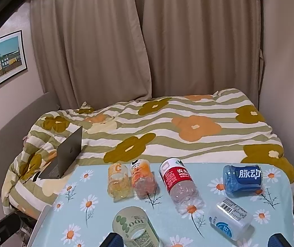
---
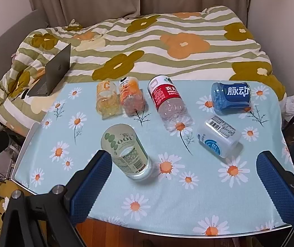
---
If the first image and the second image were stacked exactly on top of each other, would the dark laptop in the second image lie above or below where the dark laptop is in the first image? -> above
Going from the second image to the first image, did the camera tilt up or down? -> up
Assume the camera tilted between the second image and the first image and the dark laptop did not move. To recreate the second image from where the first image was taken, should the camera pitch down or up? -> down
